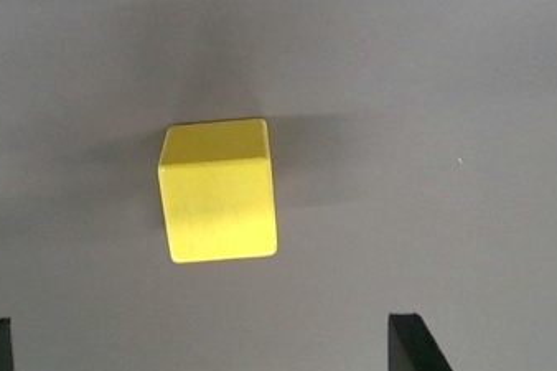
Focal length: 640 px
**How far must the jaws travel forward to reach the level of the yellow block? Tell me briefly.**
11.7 cm forward.

**Along the gripper frame's vertical axis, how far is the yellow block from where the gripper points? Tell me briefly.**
Jog 1.6 cm up.

